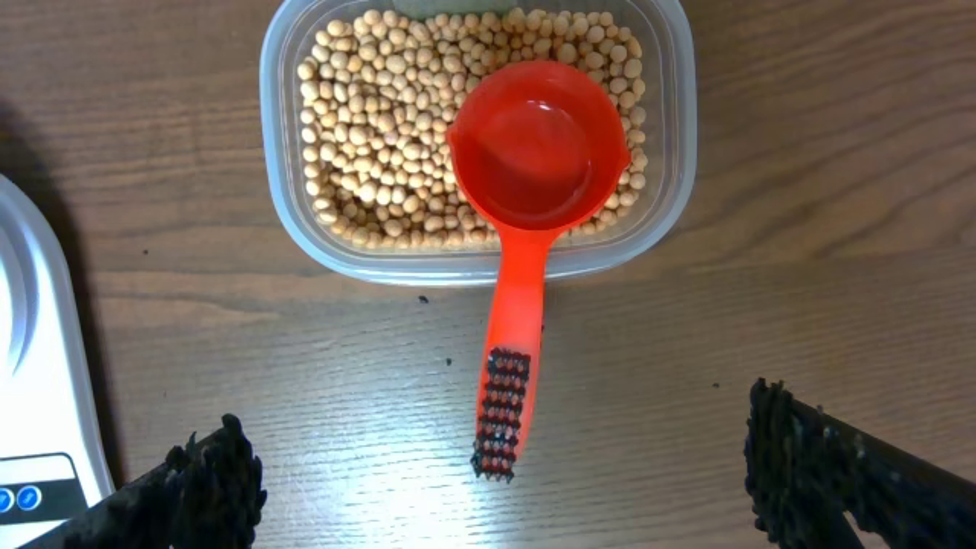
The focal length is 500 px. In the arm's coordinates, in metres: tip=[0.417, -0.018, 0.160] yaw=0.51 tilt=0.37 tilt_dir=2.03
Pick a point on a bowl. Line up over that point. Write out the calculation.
Bowl: pixel (584, 253)
Spot straight below the gripper: (479, 351)
Error right in the picture: about 0.042 m
Error up in the picture: about 0.036 m
Picture right, in the arm's axes = (cos(yaw), sin(yaw)) = (cos(0.51), sin(0.51)) = (0.873, 0.488)
Picture up, in the arm's axes = (-sin(yaw), cos(yaw)) = (-0.488, 0.873)
Move = error right * picture right + error up * picture up = 0.042 * (0.873, 0.488) + 0.036 * (-0.488, 0.873) = (0.019, 0.052) m
Goal = tip + move = (0.417, -0.018) + (0.019, 0.052) = (0.436, 0.034) m
Distance to move = sqrt(0.019^2 + 0.052^2) = 0.055 m
Lined up to begin with (within 0.02 m)? 0.055 >= 0.02, so no
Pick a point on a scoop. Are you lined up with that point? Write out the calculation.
Scoop: pixel (540, 157)
Spot straight below the gripper: (479, 351)
Error right in the picture: about 0.024 m
Error up in the picture: about 0.073 m
Picture right, in the arm's axes = (cos(yaw), sin(yaw)) = (cos(0.51), sin(0.51)) = (0.873, 0.488)
Picture up, in the arm's axes = (-sin(yaw), cos(yaw)) = (-0.488, 0.873)
Move = error right * picture right + error up * picture up = 0.024 * (0.873, 0.488) + 0.073 * (-0.488, 0.873) = (-0.015, 0.075) m
Goal = tip + move = (0.417, -0.018) + (-0.015, 0.075) = (0.402, 0.057) m
Distance to move = sqrt((-0.015)^2 + 0.075^2) = 0.076 m
Lined up (within 0.02 m)? 0.076 >= 0.02, so no
